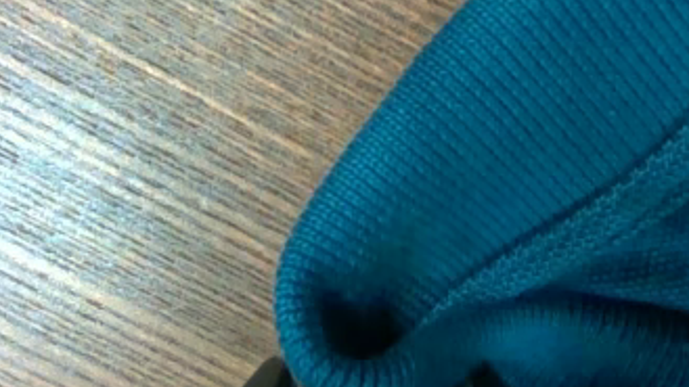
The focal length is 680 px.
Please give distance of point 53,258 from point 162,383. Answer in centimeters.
2.6 centimeters.
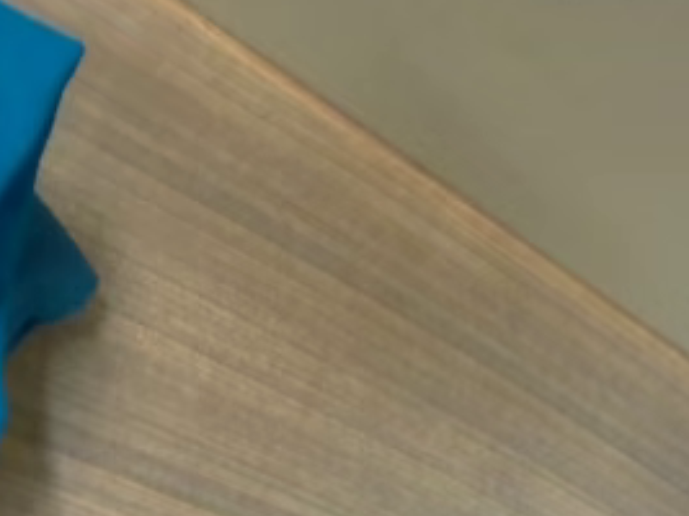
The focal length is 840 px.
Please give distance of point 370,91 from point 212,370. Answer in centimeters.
18.1 centimeters.
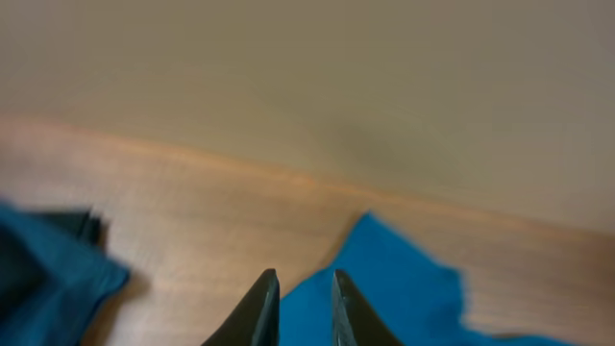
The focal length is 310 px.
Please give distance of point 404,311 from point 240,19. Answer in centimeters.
37.1 centimeters.
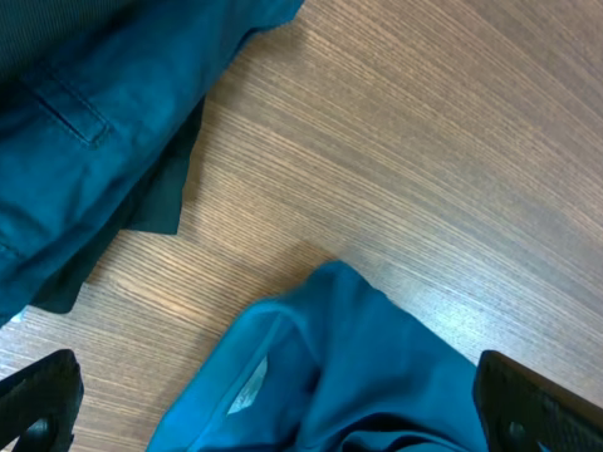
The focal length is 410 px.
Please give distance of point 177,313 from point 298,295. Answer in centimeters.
8.0 centimeters.
